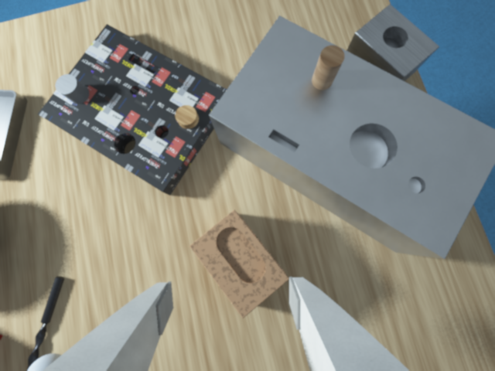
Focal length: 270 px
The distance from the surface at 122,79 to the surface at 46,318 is 9.3 inches.
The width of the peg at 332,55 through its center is 0.6 inches.
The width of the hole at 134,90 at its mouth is 0.4 inches.
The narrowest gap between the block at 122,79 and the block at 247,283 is 2.2 inches.
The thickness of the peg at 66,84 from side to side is 0.8 inches.
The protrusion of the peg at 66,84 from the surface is 0.8 inches.
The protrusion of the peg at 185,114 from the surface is 0.4 inches.
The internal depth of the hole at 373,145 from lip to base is 0.6 inches.
